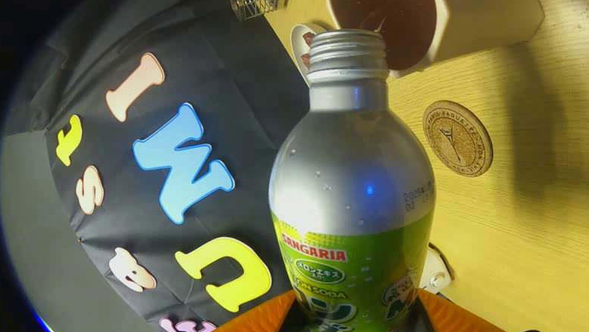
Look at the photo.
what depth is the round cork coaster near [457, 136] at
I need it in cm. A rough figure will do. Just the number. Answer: 21
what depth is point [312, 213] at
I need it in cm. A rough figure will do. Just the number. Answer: 7
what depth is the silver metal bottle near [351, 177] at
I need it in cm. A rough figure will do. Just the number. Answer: 7
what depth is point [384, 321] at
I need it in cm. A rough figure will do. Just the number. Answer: 9
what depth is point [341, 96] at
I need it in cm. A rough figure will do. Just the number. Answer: 8
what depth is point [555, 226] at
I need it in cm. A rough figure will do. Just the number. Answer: 12
